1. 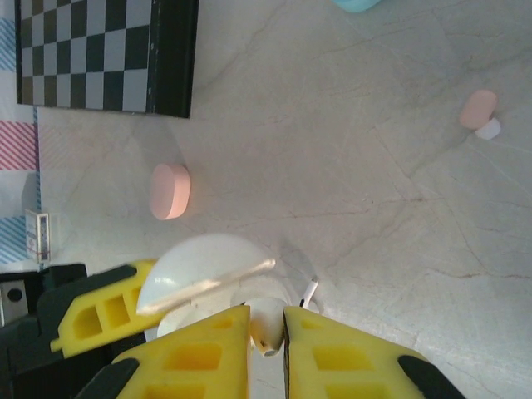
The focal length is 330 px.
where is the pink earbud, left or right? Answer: right
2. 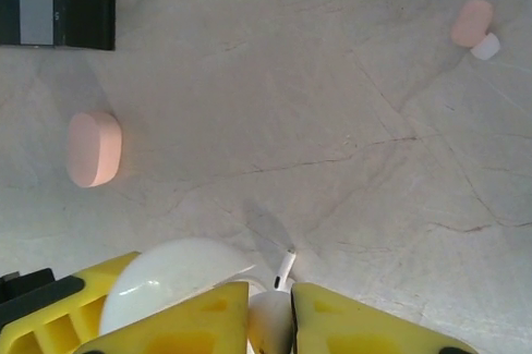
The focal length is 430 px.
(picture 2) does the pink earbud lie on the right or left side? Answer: right
